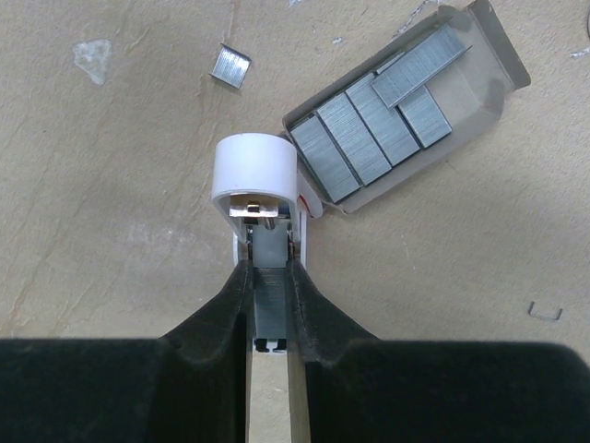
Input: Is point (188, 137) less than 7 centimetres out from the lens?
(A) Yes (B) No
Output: B
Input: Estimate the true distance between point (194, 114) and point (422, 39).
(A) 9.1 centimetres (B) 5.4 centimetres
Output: A
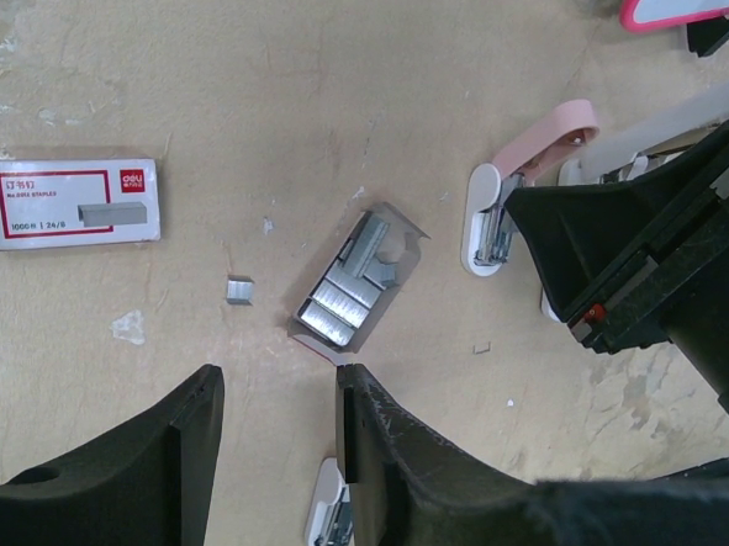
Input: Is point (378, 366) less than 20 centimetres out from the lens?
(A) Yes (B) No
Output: B
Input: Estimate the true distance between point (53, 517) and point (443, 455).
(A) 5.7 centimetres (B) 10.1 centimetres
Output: A
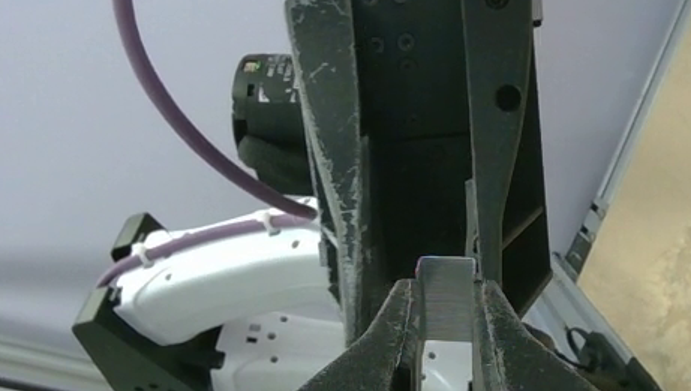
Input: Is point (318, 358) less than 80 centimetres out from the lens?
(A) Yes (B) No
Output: A
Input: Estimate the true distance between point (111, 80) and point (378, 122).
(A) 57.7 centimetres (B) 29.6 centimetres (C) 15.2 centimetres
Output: A
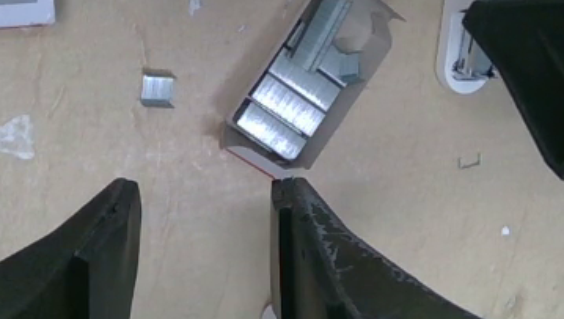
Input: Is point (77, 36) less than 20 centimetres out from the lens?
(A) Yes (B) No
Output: B
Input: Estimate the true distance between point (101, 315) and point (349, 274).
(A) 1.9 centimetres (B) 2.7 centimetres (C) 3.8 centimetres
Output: C
